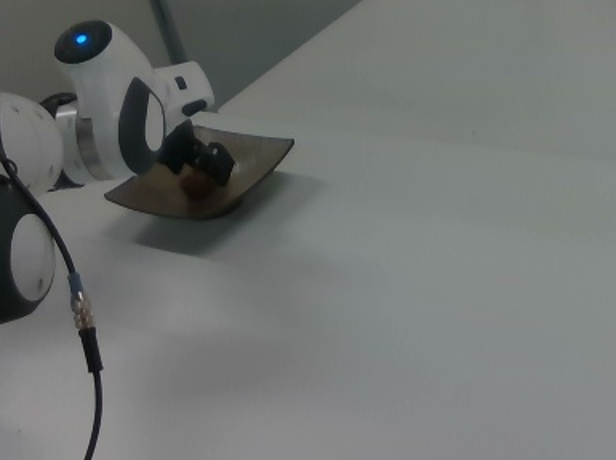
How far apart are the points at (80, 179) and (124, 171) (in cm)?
5.3
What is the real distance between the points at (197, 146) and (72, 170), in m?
0.24
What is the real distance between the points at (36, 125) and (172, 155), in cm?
41.6
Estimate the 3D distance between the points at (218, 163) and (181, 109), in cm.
11.7
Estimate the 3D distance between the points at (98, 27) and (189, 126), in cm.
21.6
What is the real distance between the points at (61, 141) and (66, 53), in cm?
23.3
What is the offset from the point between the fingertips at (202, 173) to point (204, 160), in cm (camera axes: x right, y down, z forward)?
2.0, -1.6, -7.1
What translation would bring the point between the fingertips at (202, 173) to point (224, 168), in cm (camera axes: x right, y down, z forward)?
4.8, -0.5, -6.7
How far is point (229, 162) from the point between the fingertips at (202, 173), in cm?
8.5
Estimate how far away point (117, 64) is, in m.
1.11
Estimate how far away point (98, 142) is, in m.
1.09
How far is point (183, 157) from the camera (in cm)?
132.9
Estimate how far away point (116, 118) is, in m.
1.09
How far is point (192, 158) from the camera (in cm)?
133.8
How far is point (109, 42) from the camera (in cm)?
110.3
